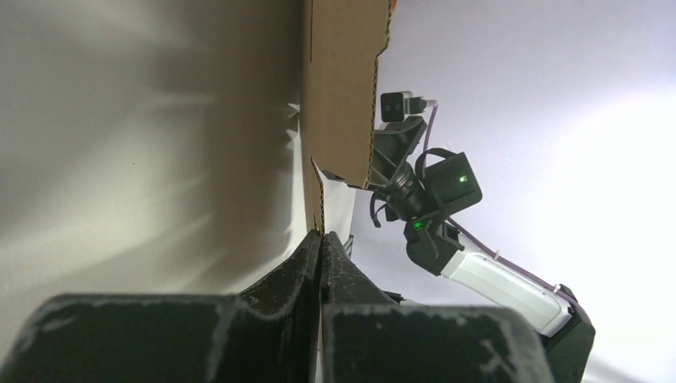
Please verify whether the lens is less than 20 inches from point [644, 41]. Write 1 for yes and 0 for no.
0

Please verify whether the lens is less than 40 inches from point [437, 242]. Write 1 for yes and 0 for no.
1

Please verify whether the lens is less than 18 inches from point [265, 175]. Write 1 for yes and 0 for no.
1

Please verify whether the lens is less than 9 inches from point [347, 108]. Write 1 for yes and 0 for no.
1

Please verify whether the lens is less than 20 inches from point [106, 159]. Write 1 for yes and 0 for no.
1

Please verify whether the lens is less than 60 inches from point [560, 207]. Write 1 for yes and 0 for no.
1

